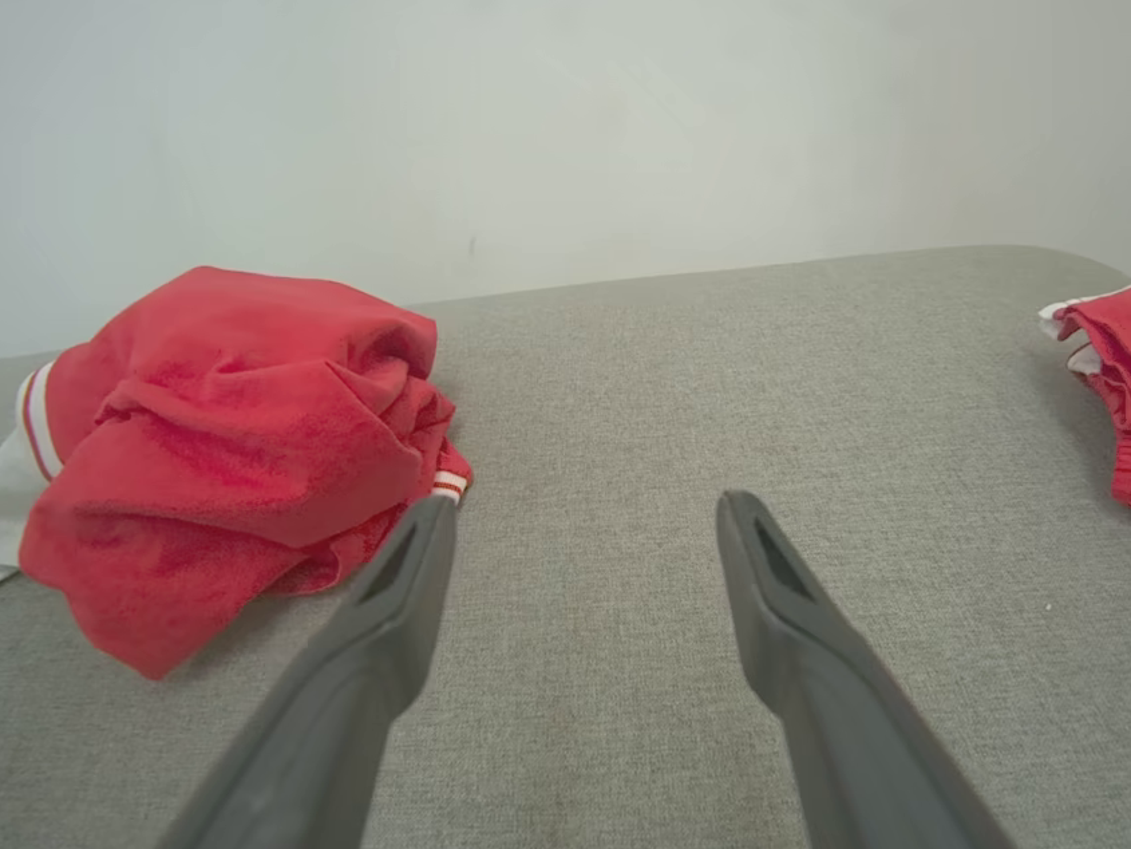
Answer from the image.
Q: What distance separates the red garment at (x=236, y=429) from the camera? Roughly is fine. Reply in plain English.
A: Roughly 8 in from the viewpoint.
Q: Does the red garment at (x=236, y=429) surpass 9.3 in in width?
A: no
